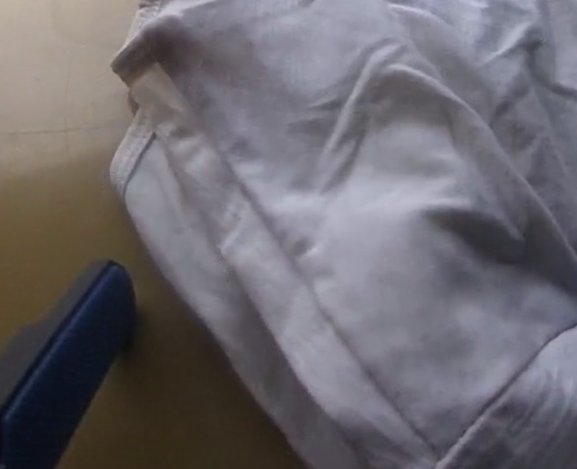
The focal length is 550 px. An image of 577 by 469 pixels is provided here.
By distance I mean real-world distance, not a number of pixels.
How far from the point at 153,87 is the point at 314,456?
3.54 inches

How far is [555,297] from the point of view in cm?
9.6

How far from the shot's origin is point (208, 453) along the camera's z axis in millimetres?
108

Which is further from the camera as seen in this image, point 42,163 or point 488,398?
point 42,163

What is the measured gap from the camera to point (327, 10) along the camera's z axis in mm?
121

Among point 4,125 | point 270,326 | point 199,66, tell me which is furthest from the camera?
point 4,125

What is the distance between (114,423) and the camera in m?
0.111

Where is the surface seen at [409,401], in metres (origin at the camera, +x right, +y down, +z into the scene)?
(0.019, 0.028, 0.086)

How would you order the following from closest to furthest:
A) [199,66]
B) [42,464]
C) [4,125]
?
[42,464] → [199,66] → [4,125]

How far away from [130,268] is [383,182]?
0.203 ft

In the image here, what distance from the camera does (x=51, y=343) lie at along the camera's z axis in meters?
0.089

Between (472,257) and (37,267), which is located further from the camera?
(37,267)

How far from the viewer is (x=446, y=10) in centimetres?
12.0

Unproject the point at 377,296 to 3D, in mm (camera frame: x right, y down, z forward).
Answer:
(15, 11, 92)

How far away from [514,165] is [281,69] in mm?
55

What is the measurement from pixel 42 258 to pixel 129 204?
0.092 feet

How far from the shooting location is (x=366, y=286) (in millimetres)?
93

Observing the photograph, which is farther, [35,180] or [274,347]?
[35,180]

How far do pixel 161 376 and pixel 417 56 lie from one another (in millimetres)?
90

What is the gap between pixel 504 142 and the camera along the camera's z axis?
4.22 inches

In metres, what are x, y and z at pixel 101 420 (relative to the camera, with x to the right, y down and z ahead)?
(-0.041, 0.042, 0.111)

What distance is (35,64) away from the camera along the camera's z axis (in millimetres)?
152
